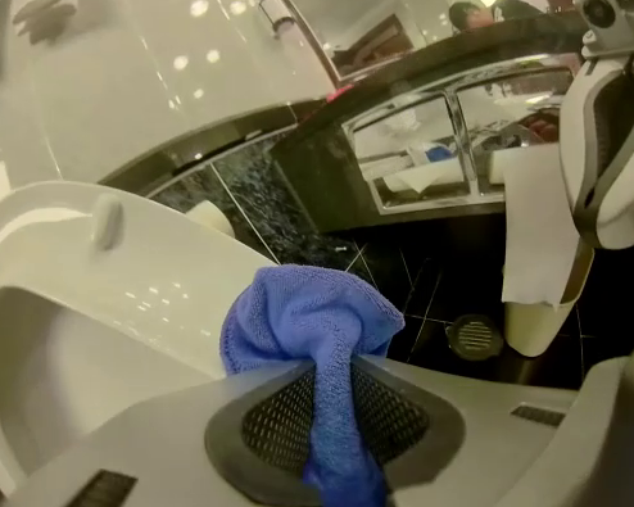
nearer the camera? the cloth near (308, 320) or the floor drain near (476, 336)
The cloth
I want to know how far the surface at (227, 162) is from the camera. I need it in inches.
13.3 in
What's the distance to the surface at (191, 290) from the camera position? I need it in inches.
4.6 in
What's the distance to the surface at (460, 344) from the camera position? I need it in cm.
55.7 cm
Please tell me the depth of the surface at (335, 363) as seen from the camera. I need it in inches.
3.7 in
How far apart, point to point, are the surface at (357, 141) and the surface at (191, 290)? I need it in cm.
28.3 cm
